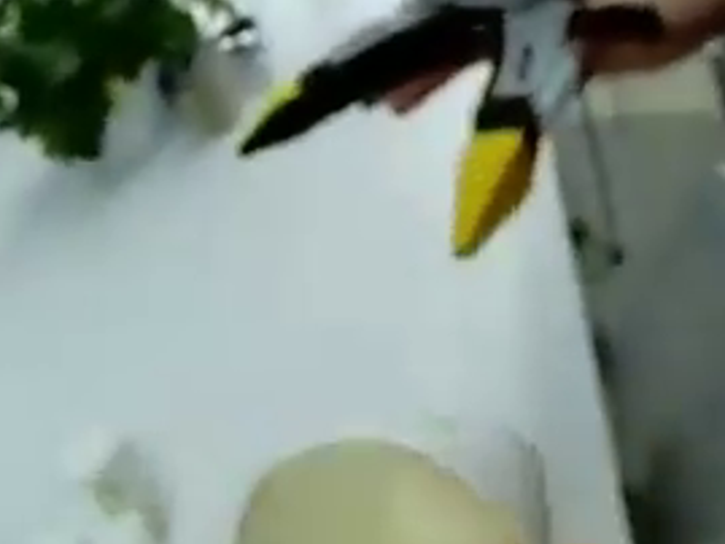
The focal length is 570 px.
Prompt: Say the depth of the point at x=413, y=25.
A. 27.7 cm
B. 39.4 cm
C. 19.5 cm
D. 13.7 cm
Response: A

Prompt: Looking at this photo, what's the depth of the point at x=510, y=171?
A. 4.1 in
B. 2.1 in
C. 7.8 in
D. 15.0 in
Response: C

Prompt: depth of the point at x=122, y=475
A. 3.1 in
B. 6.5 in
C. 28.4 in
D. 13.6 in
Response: D

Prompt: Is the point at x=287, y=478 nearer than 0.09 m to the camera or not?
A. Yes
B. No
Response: B

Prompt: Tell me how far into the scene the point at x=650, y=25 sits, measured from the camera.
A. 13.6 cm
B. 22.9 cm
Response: B

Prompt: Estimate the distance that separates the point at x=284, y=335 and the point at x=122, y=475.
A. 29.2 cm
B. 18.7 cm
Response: B

